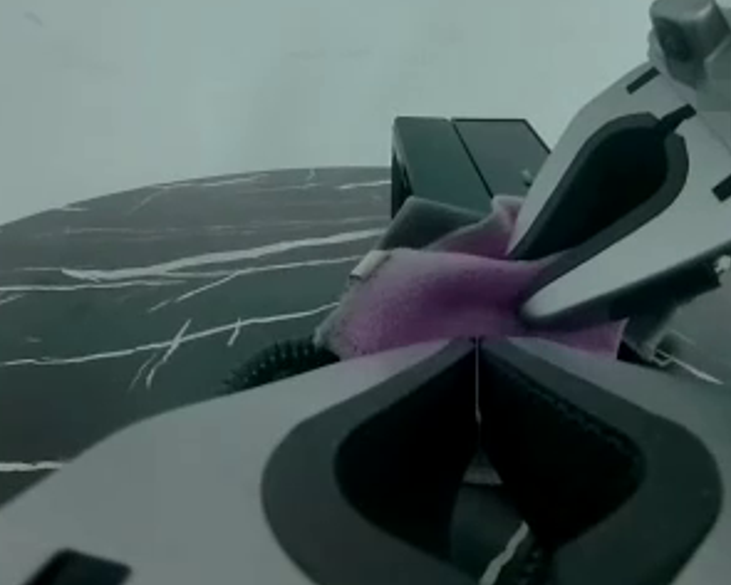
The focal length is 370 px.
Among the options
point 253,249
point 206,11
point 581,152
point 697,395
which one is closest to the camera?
point 697,395

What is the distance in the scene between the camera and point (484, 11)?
1.690 feet

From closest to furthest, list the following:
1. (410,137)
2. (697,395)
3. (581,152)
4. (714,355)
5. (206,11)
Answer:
1. (697,395)
2. (581,152)
3. (714,355)
4. (410,137)
5. (206,11)

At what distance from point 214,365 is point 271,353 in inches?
1.44

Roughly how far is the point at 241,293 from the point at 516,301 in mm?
182

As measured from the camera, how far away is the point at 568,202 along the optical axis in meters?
0.138

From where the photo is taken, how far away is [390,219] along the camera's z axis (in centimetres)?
36.4

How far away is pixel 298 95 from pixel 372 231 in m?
0.514

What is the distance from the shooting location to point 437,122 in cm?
26.3

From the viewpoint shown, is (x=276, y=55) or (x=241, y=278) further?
(x=276, y=55)

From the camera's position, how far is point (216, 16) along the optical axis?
2.145ft

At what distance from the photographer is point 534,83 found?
0.563m

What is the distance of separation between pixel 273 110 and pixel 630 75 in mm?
748

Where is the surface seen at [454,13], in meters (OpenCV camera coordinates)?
(0.138, -0.497, 0.534)

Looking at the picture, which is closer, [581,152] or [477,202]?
[581,152]

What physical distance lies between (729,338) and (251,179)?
1.678ft

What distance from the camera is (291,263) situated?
0.294 metres

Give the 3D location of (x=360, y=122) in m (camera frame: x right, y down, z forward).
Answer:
(-0.022, -0.329, 0.699)

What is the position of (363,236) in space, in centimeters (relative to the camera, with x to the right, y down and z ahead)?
(-0.3, -4.7, 33.1)

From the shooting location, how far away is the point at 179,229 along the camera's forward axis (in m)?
0.350

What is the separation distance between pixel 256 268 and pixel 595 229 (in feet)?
0.763

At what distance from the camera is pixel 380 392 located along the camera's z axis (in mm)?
91

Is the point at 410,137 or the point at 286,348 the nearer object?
the point at 286,348
